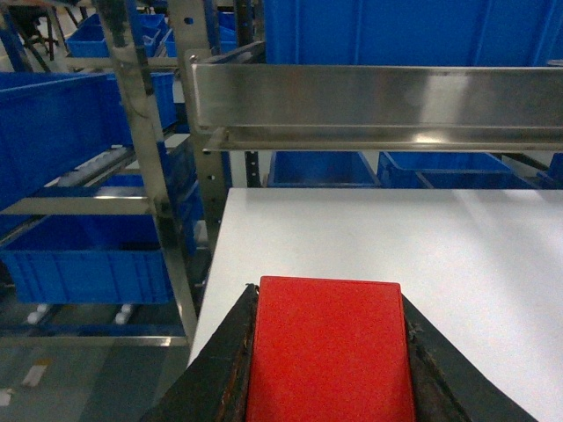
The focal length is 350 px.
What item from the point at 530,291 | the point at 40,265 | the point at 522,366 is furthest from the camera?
the point at 40,265

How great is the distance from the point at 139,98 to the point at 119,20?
0.10 meters

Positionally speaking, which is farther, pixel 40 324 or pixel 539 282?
pixel 40 324

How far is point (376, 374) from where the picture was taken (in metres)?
0.07

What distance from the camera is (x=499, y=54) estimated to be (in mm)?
403

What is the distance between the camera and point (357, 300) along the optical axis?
83 mm

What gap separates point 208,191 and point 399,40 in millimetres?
400

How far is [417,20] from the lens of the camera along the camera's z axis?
1.259ft

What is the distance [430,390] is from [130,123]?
0.58m

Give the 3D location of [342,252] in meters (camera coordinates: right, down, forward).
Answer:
(0.065, 0.040, 0.426)

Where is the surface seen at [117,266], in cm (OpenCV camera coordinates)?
(-43.5, 12.1, 89.7)

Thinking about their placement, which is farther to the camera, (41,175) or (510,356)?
(41,175)

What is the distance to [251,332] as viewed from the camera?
79 mm

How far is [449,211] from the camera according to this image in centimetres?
48.8

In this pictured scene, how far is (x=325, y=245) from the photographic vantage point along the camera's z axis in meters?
0.44

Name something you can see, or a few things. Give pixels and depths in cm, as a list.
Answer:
- worktop (457,247): 43.1 cm
- red block (327,352): 7.7 cm

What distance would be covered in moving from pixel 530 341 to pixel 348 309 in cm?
33.7

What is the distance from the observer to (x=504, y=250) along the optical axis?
427mm
